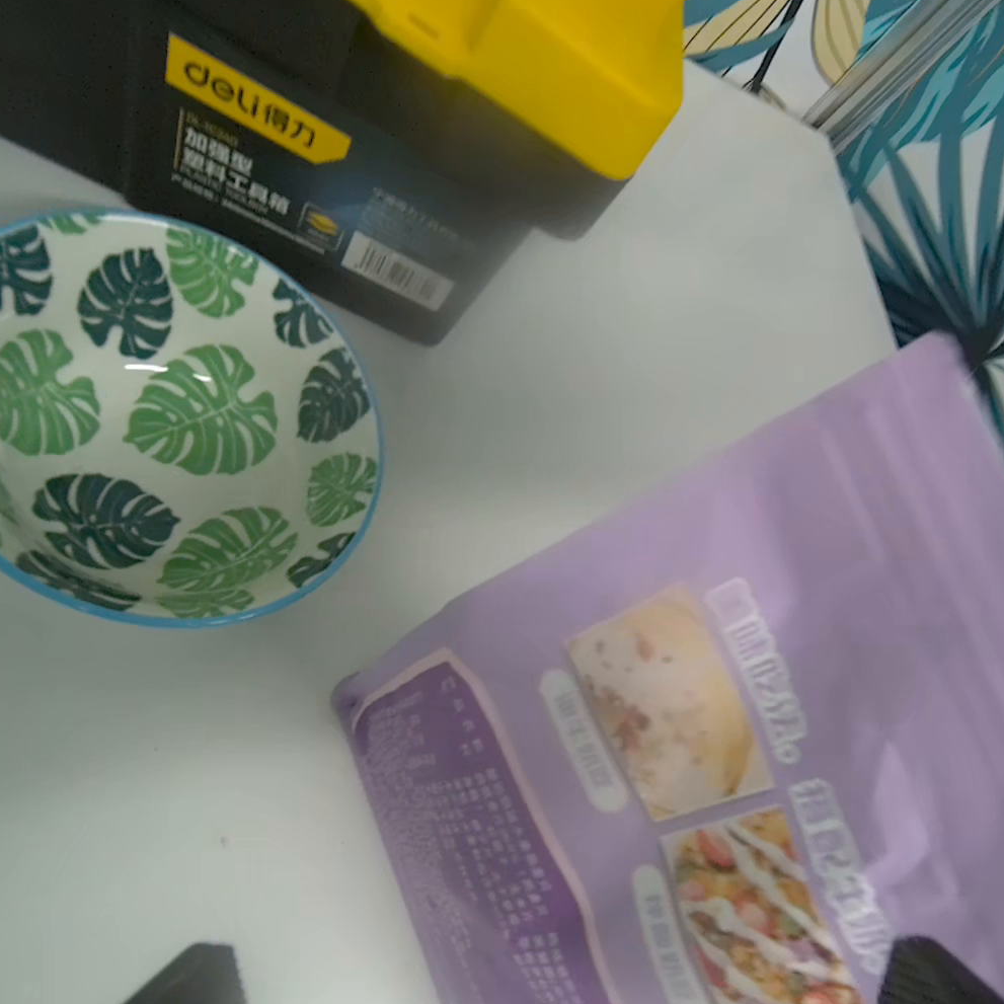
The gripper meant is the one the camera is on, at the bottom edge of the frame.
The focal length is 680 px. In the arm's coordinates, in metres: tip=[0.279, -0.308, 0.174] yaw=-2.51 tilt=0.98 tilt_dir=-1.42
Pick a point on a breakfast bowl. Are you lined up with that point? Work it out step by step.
Breakfast bowl: at (135, 417)
Spot straight below the gripper: (272, 902)
Gap right in the picture ≈ -0.068 m
Gap up in the picture ≈ 0.145 m
Picture right, in the arm's axes = (cos(yaw), sin(yaw)) = (cos(-2.51), sin(-2.51)) = (-0.807, -0.590)
Picture up, in the arm's axes = (-sin(yaw), cos(yaw)) = (0.590, -0.807)
Move = gap right * picture right + gap up * picture up = -0.068 * (-0.807, -0.590) + 0.145 * (0.590, -0.807) = (0.140, -0.077) m
New position = tip + move = (0.279, -0.308) + (0.140, -0.077) = (0.419, -0.385) m
Length of the move = sqrt(0.140^2 + (-0.077)^2) = 0.160 m
Lined up (within 0.02 m)? 0.160 >= 0.02, so no
